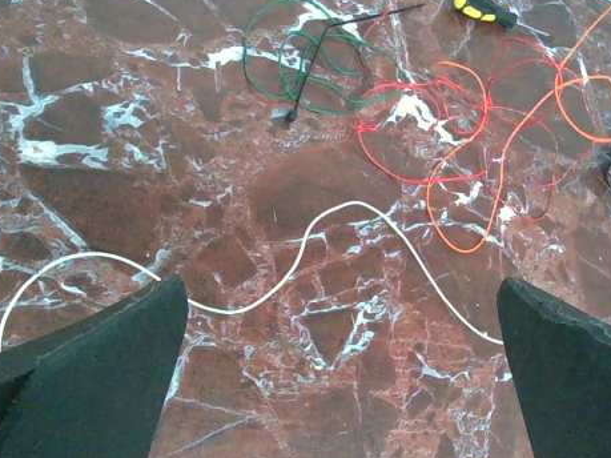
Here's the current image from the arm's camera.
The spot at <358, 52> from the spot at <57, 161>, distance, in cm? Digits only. 26.7
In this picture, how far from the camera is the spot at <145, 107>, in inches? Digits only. 14.5
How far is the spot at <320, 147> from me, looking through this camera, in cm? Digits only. 41.5
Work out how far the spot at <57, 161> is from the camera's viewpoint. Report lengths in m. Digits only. 0.334
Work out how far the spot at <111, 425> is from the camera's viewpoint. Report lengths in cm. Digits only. 10.5
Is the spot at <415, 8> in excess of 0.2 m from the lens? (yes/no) yes
